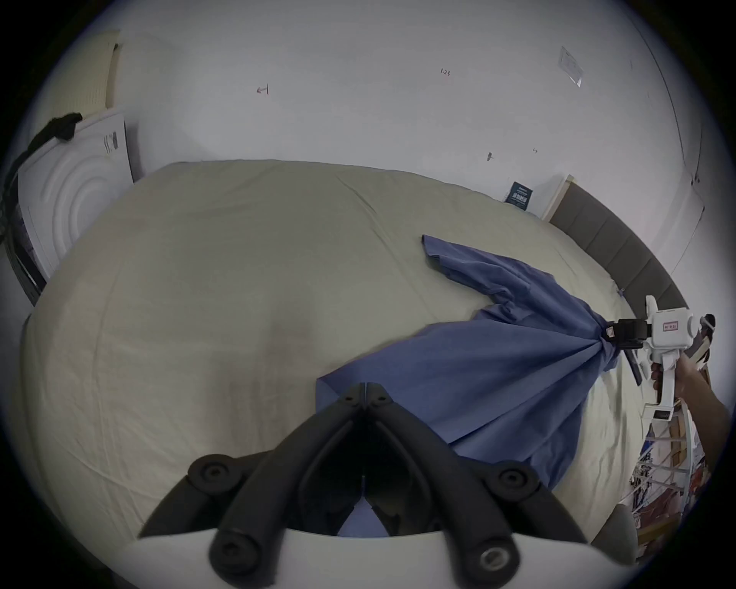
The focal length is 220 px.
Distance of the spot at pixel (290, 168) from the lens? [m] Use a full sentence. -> Seen from the camera, the spot at pixel (290, 168) lies at a depth of 0.556 metres.
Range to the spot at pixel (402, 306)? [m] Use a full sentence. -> Seen from the camera, the spot at pixel (402, 306) lies at a depth of 0.269 metres.
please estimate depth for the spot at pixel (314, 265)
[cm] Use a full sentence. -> Measured from the camera, the spot at pixel (314, 265) is 28.6 centimetres away.
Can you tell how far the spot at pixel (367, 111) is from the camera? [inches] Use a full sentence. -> From the lens, the spot at pixel (367, 111) is about 24.0 inches away.
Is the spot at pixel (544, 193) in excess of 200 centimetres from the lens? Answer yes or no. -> no
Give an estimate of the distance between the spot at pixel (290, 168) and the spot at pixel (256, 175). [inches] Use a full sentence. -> Measured in 3D, the distance from the spot at pixel (290, 168) to the spot at pixel (256, 175) is 4.5 inches.
